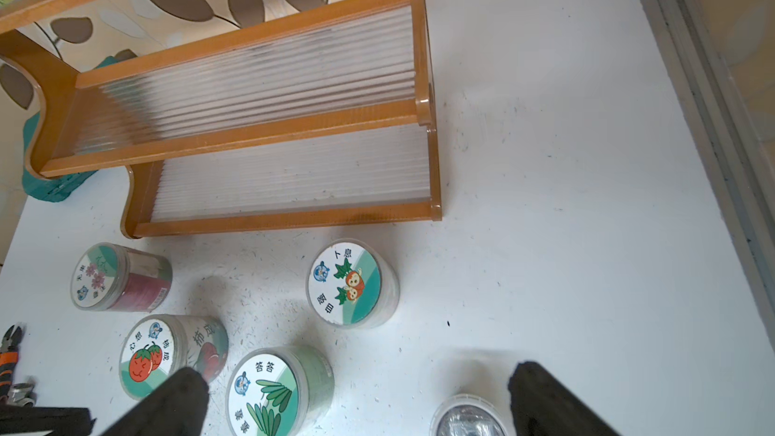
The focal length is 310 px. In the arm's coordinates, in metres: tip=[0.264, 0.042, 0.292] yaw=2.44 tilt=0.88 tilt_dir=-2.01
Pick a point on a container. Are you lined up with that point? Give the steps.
Container: at (280, 381)
Spot straight below the gripper: (427, 353)
Gap right in the picture ≈ -0.132 m
Gap up in the picture ≈ -0.023 m
Picture right, in the arm's axes = (cos(yaw), sin(yaw)) = (cos(2.44), sin(2.44)) = (-0.764, 0.645)
Picture up, in the arm's axes = (-sin(yaw), cos(yaw)) = (-0.645, -0.764)
Move = gap right × picture right + gap up × picture up = -0.132 × (-0.764, 0.645) + (-0.023) × (-0.645, -0.764) = (0.116, -0.068) m
New position = tip + move = (0.264, 0.042) + (0.116, -0.068) = (0.380, -0.026) m
Length of the move = √(0.116² + (-0.068)²) = 0.134 m
Lined up (within 0.02 m)? 0.134 ≥ 0.02, so no
